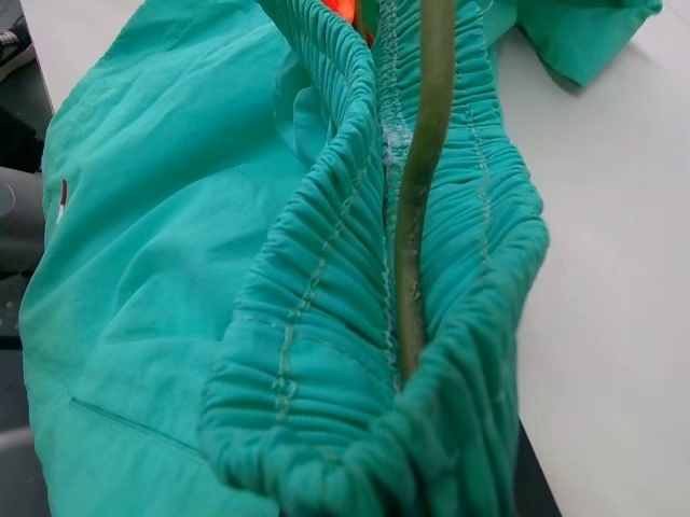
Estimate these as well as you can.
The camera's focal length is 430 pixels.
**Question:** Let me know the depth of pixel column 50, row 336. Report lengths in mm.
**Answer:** Close to 177 millimetres.

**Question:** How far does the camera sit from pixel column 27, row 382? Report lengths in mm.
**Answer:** Depth: 179 millimetres.

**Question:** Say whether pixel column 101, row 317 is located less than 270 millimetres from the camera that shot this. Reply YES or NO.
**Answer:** YES.

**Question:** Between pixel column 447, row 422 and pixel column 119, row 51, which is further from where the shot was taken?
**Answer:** It would be pixel column 119, row 51.

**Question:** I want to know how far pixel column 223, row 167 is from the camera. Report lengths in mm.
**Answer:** It's roughly 194 millimetres from the lens.

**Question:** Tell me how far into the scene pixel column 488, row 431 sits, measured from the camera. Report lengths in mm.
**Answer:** Looks like 74 millimetres.

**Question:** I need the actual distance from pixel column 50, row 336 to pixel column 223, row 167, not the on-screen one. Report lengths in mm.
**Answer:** About 103 millimetres.

